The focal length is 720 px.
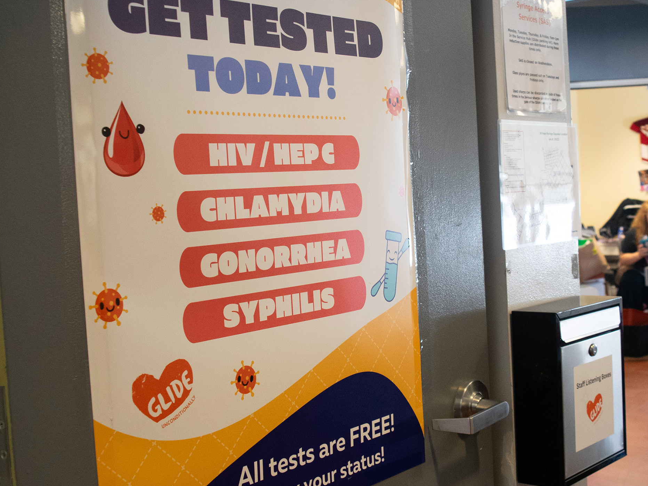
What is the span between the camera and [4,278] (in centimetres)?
81

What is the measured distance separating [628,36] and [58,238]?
665 cm

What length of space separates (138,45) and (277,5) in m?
0.23

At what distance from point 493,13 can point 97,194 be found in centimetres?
90

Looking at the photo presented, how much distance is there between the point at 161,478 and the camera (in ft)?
3.04

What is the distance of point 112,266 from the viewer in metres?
0.89

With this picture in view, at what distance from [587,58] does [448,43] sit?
5.88 meters

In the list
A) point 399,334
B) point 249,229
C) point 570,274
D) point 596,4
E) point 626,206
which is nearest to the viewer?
point 249,229

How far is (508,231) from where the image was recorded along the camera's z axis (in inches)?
56.3

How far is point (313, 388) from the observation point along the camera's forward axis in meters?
1.09

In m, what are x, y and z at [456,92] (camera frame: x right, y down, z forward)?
(0.25, -0.28, 1.34)

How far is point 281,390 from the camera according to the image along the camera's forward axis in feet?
3.45

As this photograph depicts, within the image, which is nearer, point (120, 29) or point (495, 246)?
point (120, 29)

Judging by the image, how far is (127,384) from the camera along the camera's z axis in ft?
2.96

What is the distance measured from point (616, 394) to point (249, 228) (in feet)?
3.22

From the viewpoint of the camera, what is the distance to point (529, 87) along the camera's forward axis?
1488 millimetres

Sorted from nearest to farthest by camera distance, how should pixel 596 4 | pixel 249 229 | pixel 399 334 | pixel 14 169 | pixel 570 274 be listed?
pixel 14 169, pixel 249 229, pixel 399 334, pixel 570 274, pixel 596 4

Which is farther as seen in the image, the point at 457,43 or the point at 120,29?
the point at 457,43

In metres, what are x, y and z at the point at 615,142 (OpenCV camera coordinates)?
(3.87, -1.33, 9.24)

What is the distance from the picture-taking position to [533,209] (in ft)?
4.90

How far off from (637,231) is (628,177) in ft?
8.81

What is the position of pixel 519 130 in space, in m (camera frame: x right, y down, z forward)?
(0.41, -0.23, 1.46)

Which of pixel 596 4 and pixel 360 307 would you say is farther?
pixel 596 4
